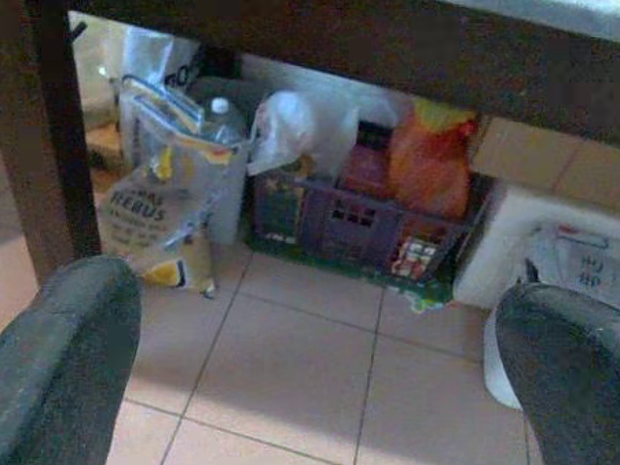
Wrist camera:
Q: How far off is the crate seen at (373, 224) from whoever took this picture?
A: 106.3 centimeters.
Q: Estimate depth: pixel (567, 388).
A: 8.1 centimeters.
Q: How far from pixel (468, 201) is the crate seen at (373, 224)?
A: 17.7 centimeters.
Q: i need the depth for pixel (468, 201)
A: 104.1 centimeters.
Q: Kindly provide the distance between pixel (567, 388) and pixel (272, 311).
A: 95.8 centimeters.
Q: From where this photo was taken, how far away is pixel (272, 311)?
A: 102.5 centimeters.
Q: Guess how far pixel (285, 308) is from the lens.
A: 103.5 centimeters.
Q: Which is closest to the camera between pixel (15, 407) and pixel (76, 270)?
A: Pixel (15, 407).
